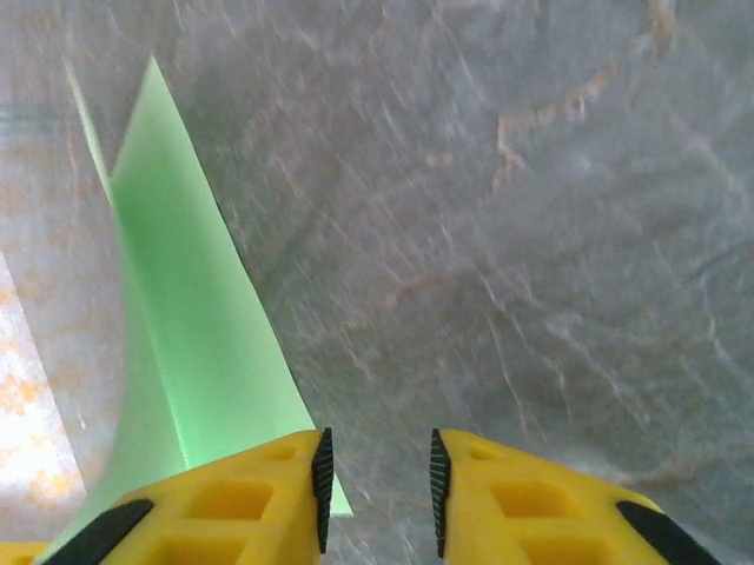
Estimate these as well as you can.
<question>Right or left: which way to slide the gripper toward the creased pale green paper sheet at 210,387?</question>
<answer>Going by the photo, left.</answer>
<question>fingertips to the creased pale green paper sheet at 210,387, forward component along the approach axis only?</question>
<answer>107 mm along the approach axis.</answer>
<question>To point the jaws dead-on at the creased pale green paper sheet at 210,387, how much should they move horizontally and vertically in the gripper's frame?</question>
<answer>Move 83 mm to the left and 71 mm down.</answer>
